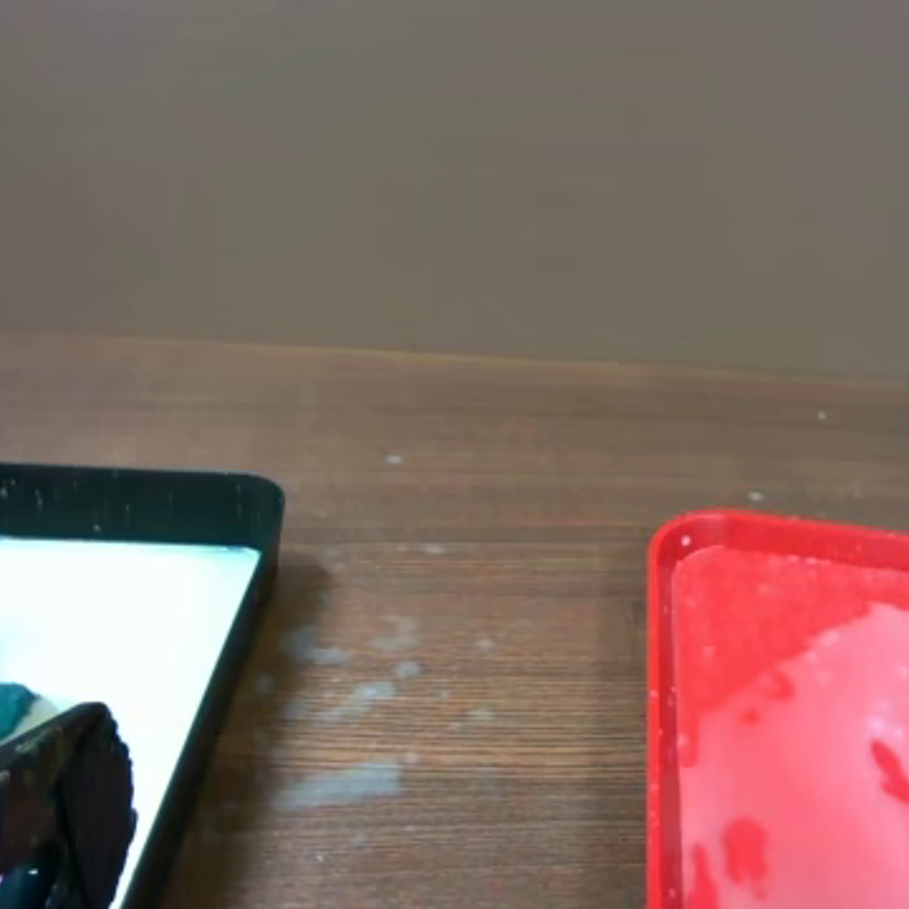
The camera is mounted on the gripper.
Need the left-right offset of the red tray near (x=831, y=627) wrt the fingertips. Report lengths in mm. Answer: 133 mm right
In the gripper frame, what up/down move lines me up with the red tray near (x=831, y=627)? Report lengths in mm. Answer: 161 mm down
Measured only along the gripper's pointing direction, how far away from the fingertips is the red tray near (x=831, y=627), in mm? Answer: 231 mm
